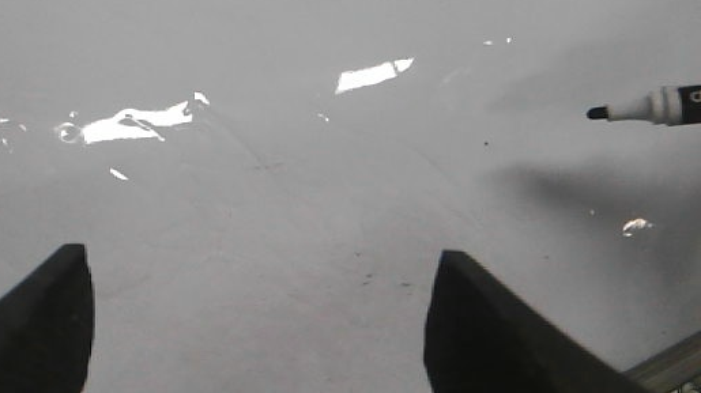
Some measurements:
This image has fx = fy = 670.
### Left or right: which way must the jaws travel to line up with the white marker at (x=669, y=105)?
I'd say right.

